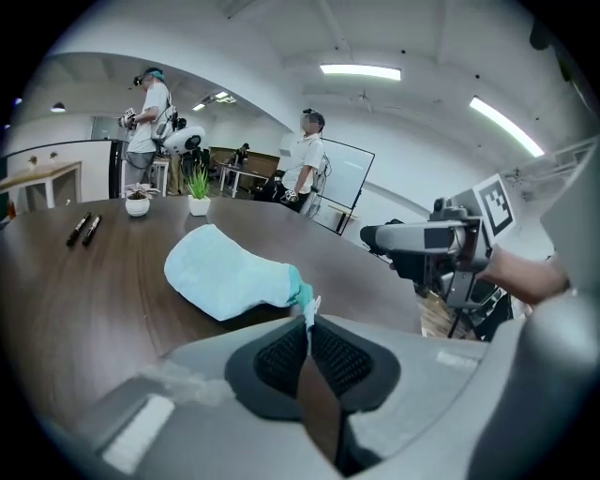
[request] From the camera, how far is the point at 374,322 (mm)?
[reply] 212
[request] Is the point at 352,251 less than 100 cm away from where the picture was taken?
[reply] yes
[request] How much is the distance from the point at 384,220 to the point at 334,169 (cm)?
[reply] 143.5
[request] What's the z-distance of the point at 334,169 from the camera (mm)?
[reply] 1920
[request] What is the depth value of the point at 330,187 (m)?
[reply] 2.018
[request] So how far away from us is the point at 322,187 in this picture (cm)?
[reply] 206.4
